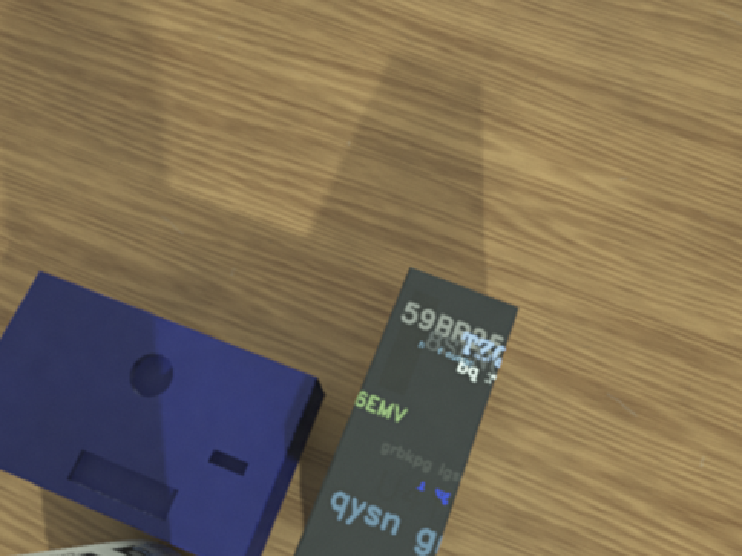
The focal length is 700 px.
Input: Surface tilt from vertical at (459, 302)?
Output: 90°.
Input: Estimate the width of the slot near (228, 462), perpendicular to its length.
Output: 0.2in.
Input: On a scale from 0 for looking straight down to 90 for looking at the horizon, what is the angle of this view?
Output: 17°.
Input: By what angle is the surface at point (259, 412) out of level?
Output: 0°.
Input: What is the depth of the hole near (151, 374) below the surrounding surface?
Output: 0.2in.
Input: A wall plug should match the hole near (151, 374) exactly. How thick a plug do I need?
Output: 0.6in.
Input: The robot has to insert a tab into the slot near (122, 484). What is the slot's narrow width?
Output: 0.4in.
